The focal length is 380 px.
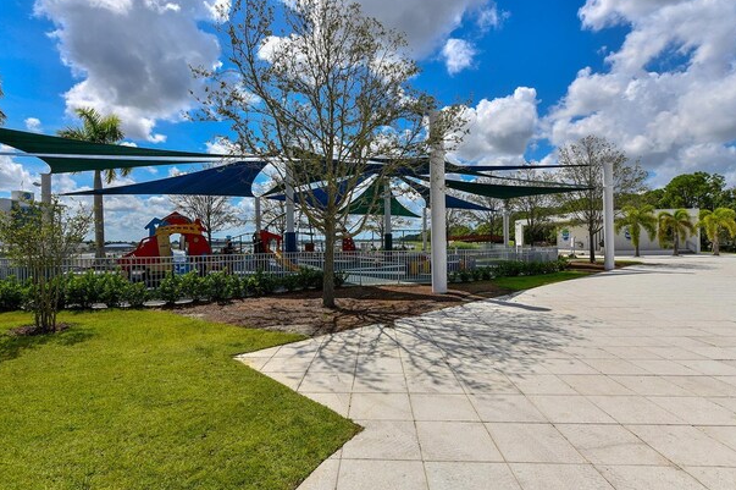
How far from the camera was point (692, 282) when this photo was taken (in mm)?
13654

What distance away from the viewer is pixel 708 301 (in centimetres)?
983

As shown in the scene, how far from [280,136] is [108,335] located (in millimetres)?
5302

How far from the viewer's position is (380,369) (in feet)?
15.9

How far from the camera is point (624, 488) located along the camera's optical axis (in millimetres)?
2541

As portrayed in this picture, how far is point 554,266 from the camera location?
61.6 feet

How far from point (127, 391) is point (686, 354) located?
23.4 ft

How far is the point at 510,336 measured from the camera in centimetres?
648

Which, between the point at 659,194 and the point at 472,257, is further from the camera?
the point at 659,194

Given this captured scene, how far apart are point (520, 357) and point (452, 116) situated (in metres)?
6.24

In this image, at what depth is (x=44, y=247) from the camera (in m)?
6.69

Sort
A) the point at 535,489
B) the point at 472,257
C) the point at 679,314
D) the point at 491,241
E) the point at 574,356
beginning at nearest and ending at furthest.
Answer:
the point at 535,489 → the point at 574,356 → the point at 679,314 → the point at 472,257 → the point at 491,241

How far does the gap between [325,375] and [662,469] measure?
3.18 m

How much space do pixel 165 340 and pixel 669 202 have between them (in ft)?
228

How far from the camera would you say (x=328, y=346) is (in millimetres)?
5868

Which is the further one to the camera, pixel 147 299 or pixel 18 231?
pixel 147 299

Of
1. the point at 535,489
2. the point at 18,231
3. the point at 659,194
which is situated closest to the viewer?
the point at 535,489

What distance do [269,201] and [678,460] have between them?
79.7ft

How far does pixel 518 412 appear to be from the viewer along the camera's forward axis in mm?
3637

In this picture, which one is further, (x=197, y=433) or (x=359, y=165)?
(x=359, y=165)

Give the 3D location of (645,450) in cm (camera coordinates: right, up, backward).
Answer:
(214, -159, -299)

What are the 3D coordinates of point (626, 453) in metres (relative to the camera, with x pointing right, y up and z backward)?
(1.97, -1.59, -2.93)

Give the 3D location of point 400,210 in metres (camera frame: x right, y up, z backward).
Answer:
(2.30, 2.41, -26.64)
